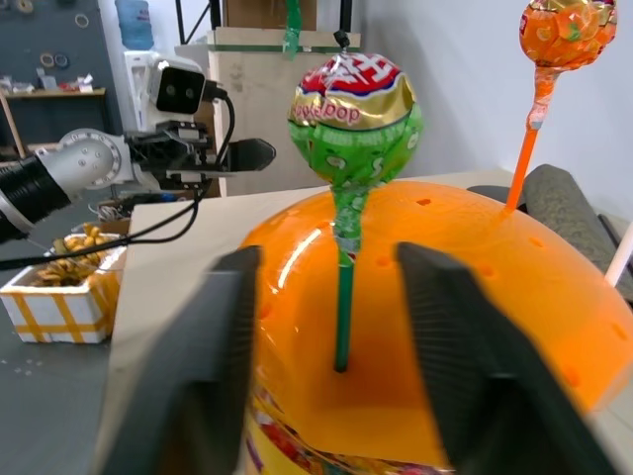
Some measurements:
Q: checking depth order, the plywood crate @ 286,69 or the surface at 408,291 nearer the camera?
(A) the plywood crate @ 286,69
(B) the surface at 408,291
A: B
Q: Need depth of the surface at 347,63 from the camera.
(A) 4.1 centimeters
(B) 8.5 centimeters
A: B
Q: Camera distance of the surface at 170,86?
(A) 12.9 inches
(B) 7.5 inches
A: A
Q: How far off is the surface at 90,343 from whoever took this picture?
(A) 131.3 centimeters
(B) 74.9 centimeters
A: A
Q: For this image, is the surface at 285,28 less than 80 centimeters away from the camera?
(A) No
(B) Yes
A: A
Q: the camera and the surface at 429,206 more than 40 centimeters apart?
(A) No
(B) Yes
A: A
